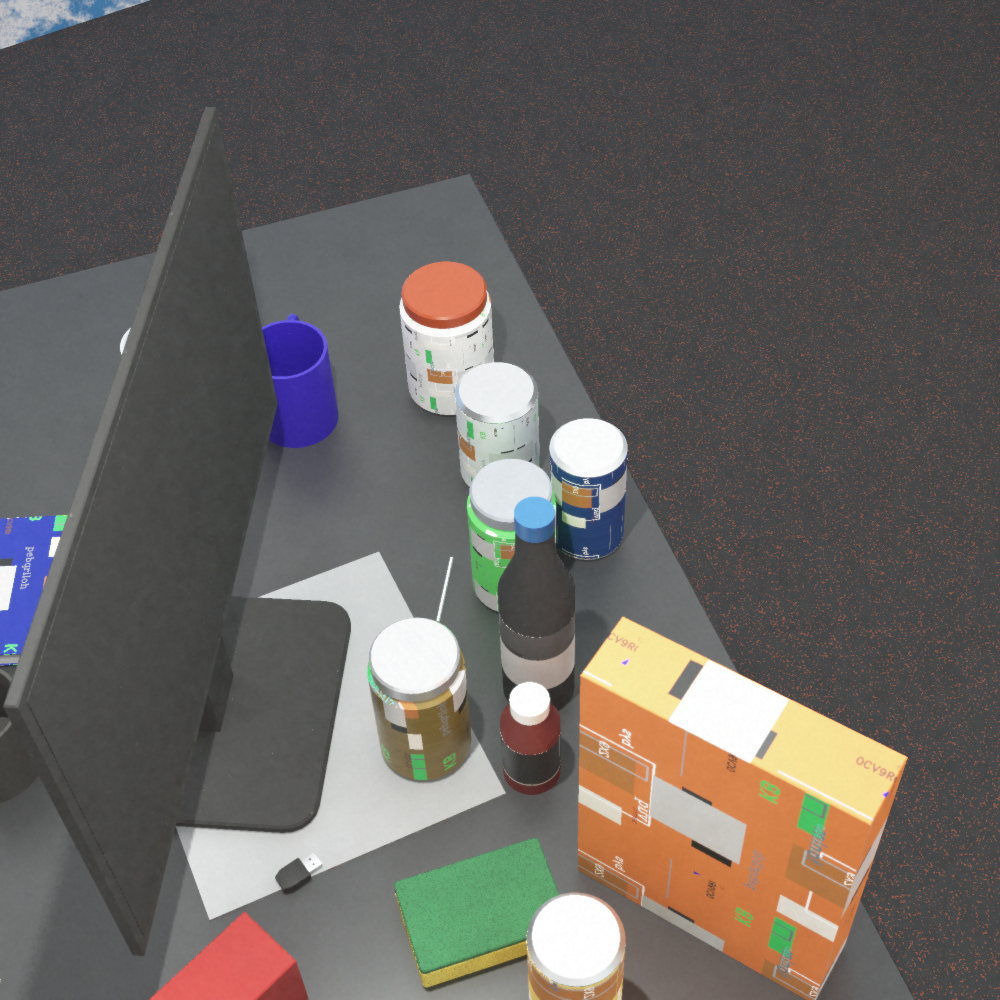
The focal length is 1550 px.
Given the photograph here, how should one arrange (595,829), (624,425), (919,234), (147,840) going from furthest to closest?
(919,234) → (624,425) → (595,829) → (147,840)

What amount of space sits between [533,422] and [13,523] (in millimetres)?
481

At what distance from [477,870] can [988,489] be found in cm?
172.3

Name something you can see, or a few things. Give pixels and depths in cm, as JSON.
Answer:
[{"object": "bottle", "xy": [537, 607], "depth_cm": 117.2}, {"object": "jar", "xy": [420, 698], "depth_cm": 115.3}]

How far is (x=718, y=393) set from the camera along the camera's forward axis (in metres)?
2.80

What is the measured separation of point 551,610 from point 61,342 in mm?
681

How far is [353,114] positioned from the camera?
3.36 metres

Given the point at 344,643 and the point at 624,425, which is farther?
the point at 624,425

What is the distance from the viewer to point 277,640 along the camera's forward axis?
132.6 centimetres

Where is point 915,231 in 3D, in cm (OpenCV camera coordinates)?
(81.8, -52.9, 305.9)

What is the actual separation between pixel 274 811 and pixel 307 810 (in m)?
0.03

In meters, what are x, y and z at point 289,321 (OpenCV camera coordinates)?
(-0.198, -0.167, 1.457)

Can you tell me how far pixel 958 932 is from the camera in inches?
84.21

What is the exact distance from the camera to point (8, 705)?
2.663 feet

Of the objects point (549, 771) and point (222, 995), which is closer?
point (222, 995)

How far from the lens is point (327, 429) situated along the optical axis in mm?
1485

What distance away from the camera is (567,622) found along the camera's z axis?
120.0cm

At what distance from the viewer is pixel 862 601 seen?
98.34 inches
